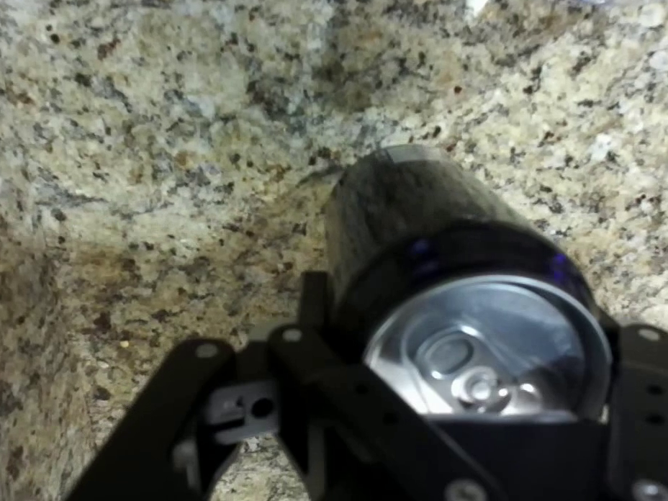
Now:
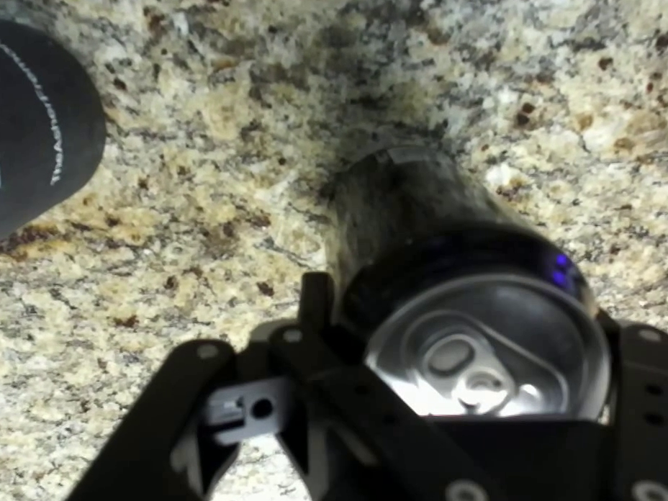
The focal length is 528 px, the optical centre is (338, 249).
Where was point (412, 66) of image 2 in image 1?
hidden
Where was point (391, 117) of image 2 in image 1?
hidden
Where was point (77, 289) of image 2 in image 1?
out of view
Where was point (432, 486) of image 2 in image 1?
on the gripper
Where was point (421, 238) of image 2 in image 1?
moved
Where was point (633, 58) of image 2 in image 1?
out of view
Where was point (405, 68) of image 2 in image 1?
hidden
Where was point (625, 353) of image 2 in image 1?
on the gripper
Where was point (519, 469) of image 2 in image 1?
on the gripper
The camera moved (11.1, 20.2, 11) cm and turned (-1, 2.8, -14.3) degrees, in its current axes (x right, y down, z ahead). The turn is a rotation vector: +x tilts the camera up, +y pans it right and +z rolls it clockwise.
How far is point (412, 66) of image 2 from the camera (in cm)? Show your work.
Match in image 1: hidden, so can't triangulate
Estimated depth ≈ 20.4 cm
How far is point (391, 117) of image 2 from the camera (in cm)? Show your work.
Match in image 1: hidden, so can't triangulate
Estimated depth ≈ 21.1 cm
